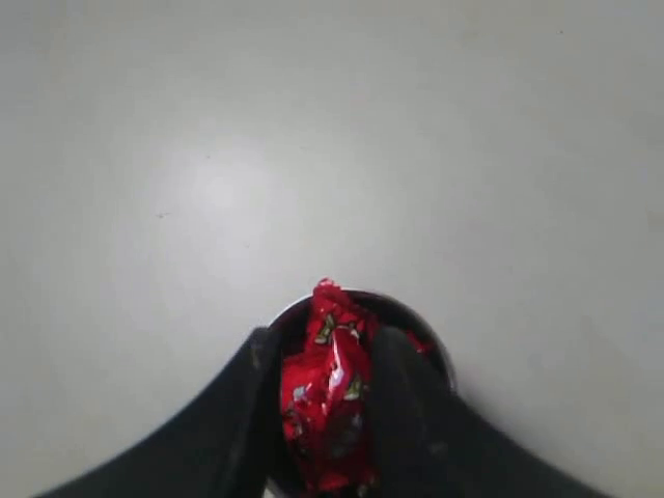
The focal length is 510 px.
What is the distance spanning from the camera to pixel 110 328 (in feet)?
0.859

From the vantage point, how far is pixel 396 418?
0.293 ft

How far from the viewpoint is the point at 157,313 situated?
259 mm

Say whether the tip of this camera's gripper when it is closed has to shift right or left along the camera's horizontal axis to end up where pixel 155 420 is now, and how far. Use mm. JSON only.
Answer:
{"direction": "left", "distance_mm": 80}

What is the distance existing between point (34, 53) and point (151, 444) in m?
0.386

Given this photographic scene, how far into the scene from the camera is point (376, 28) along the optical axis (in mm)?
308

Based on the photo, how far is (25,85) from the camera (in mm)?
357

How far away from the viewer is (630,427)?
0.639 ft

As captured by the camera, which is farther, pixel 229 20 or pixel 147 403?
pixel 229 20

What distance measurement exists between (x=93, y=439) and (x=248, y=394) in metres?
0.195

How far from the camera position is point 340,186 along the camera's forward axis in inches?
10.52

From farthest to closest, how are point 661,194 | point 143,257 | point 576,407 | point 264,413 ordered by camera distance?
1. point 143,257
2. point 661,194
3. point 576,407
4. point 264,413

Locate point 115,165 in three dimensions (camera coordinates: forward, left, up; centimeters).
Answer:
(30.7, 12.8, 3.7)

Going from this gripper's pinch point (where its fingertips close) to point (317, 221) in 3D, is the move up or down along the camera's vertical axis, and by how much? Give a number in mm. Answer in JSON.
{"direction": "up", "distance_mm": 35}

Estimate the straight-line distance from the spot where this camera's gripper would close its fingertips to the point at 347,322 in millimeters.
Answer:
33

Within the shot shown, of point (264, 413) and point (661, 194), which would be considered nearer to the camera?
point (264, 413)

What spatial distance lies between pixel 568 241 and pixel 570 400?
6.8 cm

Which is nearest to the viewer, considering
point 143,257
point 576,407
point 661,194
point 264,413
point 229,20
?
point 264,413

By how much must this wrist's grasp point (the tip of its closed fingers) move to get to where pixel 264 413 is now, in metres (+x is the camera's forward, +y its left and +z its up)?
(-0.028, 0.011, -0.001)

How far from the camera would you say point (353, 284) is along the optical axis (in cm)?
24.3

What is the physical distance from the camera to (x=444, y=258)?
0.238 meters

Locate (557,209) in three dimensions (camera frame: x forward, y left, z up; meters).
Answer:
(0.236, -0.104, 0.009)

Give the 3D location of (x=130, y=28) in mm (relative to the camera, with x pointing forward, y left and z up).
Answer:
(358, 139, 139)

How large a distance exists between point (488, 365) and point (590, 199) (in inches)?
3.54

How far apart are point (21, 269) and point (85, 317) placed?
2.24 inches

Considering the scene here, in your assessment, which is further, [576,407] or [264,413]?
[576,407]

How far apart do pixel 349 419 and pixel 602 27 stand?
0.250 m
